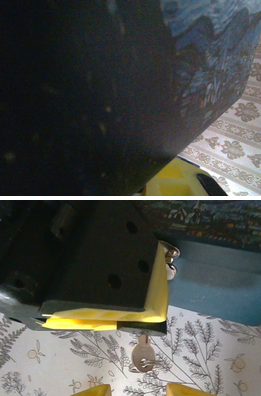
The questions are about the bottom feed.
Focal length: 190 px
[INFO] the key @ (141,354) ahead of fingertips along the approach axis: 0.02 metres
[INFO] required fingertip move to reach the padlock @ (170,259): right 0.02 metres; up 0.06 metres; forward 0.05 metres
